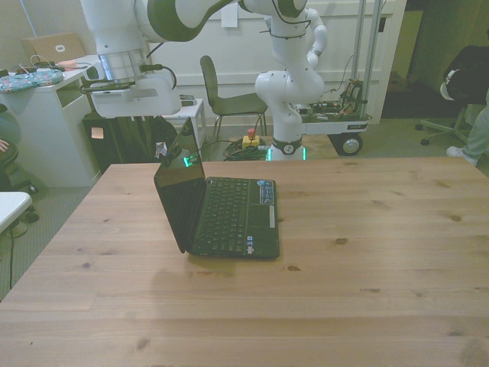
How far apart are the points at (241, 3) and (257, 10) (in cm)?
5.5
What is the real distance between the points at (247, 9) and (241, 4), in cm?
2.1
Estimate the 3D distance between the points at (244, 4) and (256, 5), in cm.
4.6
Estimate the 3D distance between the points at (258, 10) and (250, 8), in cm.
3.1
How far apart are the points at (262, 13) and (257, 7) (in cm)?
2.5
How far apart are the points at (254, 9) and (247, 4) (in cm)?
2.4
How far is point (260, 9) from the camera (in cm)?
83.7
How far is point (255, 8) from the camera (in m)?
0.84
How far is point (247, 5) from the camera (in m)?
0.85
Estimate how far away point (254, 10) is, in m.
0.86
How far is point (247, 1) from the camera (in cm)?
84.0
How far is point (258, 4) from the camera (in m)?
0.82
